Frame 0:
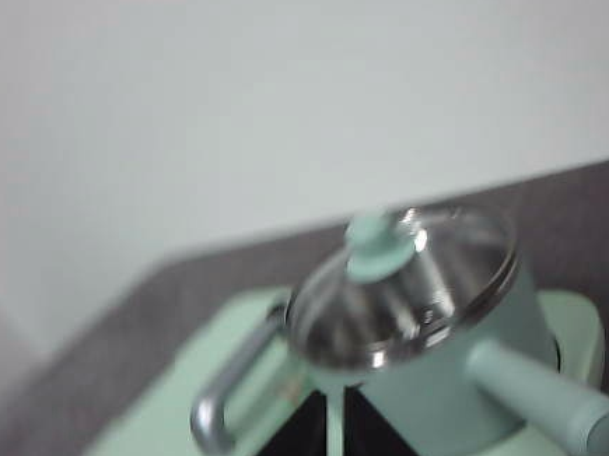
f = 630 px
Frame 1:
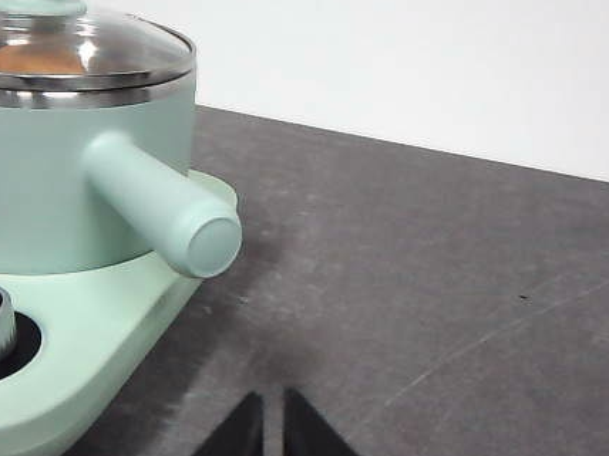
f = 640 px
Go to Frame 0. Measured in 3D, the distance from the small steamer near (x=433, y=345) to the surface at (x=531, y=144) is 49 cm.
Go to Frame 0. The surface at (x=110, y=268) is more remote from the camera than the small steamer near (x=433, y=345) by 90 cm.
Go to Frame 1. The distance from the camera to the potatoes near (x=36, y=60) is 26 cm.
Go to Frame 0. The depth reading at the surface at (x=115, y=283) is 124 cm.
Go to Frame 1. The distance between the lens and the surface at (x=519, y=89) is 69 cm.
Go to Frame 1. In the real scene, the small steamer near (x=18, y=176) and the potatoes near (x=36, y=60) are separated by 5 cm, point to point.
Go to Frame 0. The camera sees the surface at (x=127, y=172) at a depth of 105 cm.
